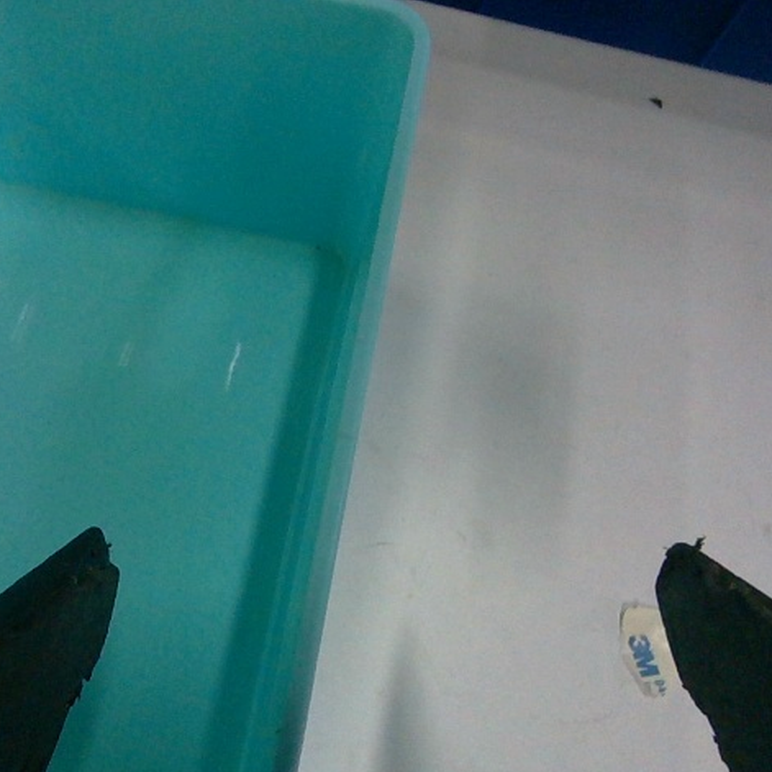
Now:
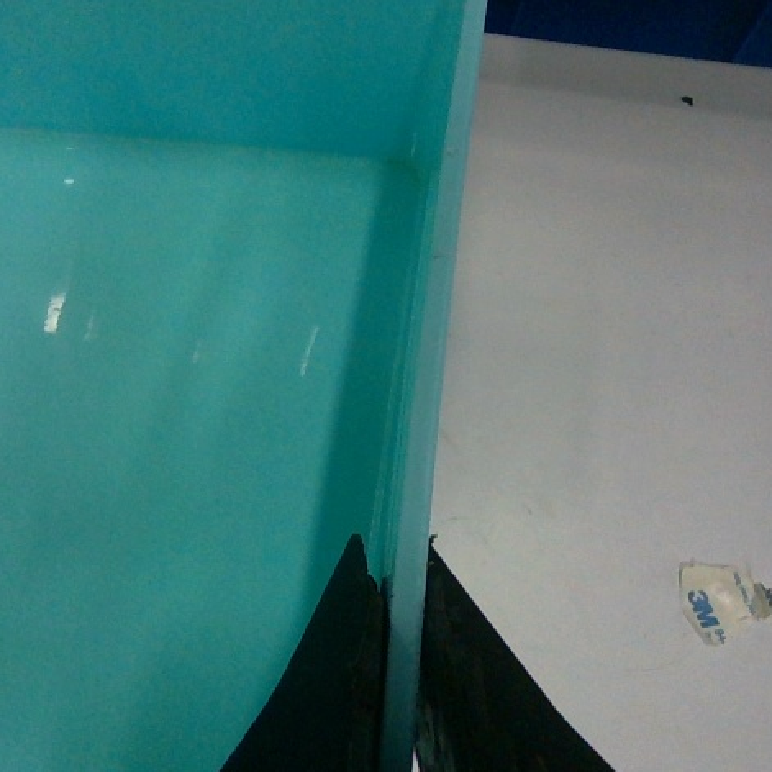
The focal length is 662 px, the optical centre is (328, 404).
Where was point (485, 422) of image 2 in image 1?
[422, 435]
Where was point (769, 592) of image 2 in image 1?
hidden
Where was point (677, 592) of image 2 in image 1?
[618, 636]
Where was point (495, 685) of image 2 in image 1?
on the gripper
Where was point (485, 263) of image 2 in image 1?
[434, 258]
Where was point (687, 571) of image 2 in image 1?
[629, 613]
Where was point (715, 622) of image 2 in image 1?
[655, 670]
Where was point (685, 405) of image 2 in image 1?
[637, 429]
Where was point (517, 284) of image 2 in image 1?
[466, 284]
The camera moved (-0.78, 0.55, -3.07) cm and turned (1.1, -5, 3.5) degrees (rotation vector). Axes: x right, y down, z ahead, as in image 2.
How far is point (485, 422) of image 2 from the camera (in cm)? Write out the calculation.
Same point in image 1: (422, 435)
Lens distortion: small
Without the rotation = (422, 435) rotated by (-1.1, 5, -3.5) degrees = (484, 441)
Disparity in y = 441 − 422 = 19 px
Pixels from centre = 441 − 404 = 37 px
Depth = (focal length × move down − pixels from centre × move ahead) ÷ disparity = (662 × 0.55 − 37 × (-3.07)) ÷ 19 = (364.1 − (-113.59)) ÷ 19 = 477.69 ÷ 19 = 25.1 cm
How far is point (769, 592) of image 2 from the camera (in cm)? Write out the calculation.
Same point in image 1: hidden, so can't triangulate
Depth ≈ 22.2 cm
